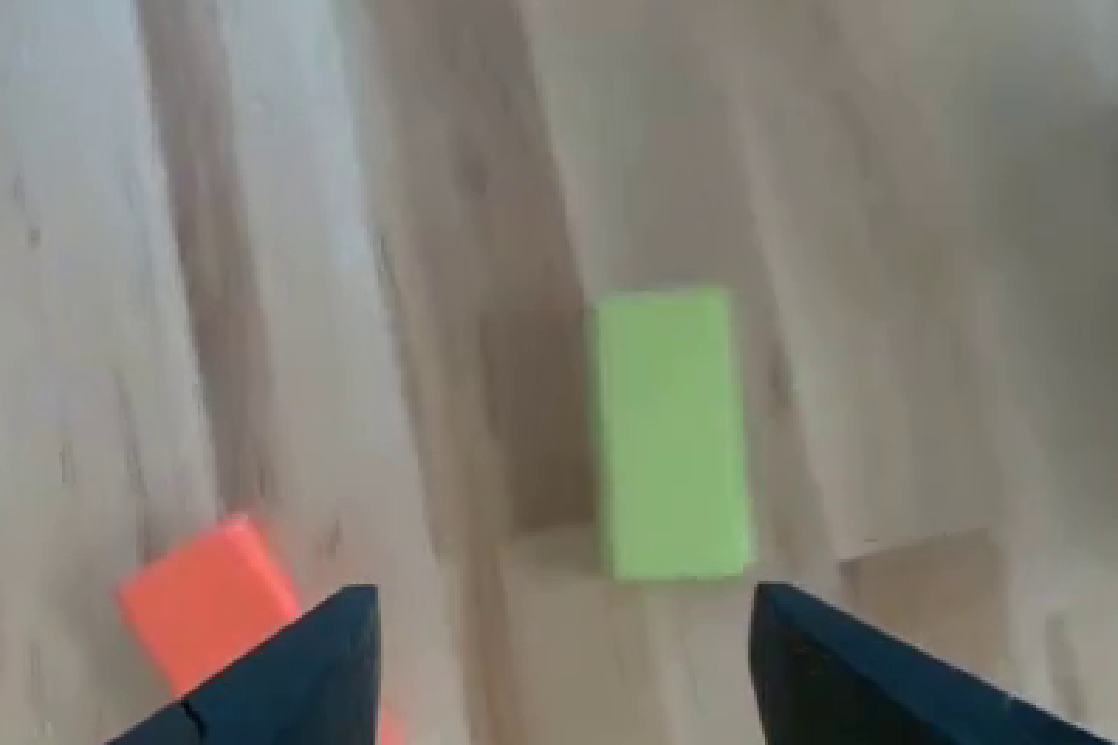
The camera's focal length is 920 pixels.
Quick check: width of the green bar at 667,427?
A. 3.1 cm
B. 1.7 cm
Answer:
A
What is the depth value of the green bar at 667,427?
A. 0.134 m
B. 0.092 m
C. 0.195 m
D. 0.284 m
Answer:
C
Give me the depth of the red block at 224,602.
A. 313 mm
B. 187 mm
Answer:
B
